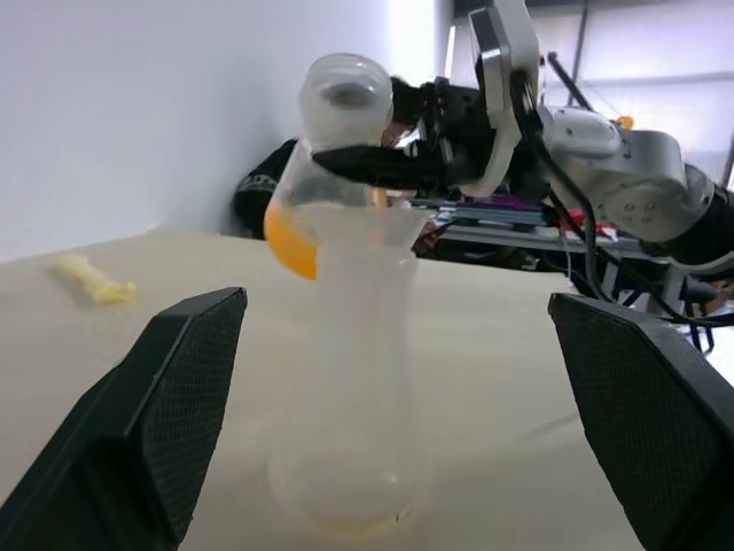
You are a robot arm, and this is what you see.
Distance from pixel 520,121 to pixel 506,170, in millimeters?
Best guess: 42 millimeters.

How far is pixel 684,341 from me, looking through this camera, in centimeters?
It's about 6.9 centimeters away.

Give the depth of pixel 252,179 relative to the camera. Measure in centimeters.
Approximately 99.9 centimeters.

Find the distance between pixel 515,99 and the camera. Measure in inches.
Around 9.0 inches.

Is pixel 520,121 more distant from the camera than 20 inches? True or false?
false

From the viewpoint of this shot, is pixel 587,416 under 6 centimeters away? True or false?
false

